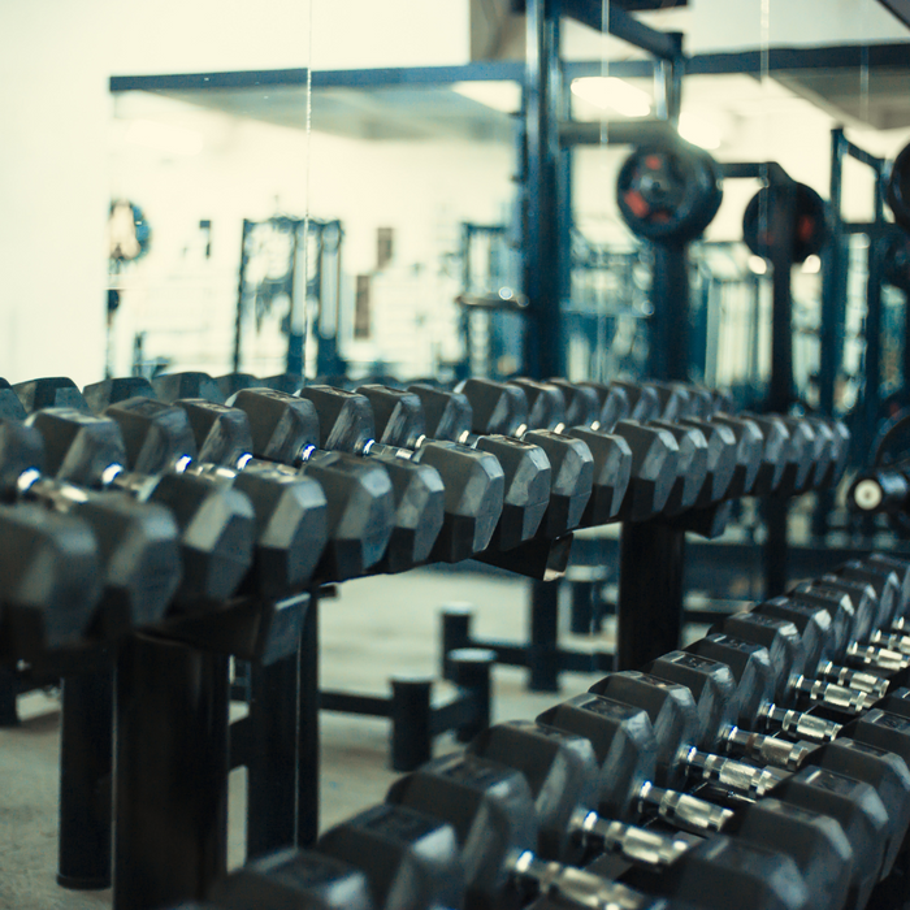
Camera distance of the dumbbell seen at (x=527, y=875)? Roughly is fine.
1.2 m
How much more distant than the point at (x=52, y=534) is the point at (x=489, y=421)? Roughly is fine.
0.8 m
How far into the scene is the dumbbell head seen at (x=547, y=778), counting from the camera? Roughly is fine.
1.3 m
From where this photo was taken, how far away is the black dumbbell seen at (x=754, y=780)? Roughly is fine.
1.5 m
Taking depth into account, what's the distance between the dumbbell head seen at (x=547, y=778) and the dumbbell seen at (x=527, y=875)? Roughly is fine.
0.1 m
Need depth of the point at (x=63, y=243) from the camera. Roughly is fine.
1.7 m
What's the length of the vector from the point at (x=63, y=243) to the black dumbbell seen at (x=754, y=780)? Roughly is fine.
0.8 m
